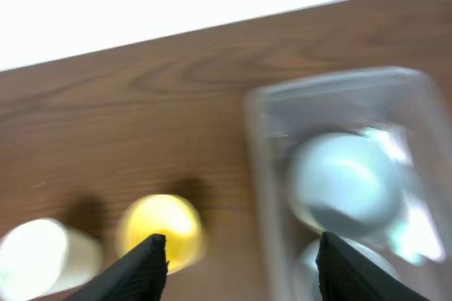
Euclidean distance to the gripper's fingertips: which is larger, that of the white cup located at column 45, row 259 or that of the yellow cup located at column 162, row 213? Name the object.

the white cup

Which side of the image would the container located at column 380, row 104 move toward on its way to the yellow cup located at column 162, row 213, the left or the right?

left

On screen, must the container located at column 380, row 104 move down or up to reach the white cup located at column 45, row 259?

down

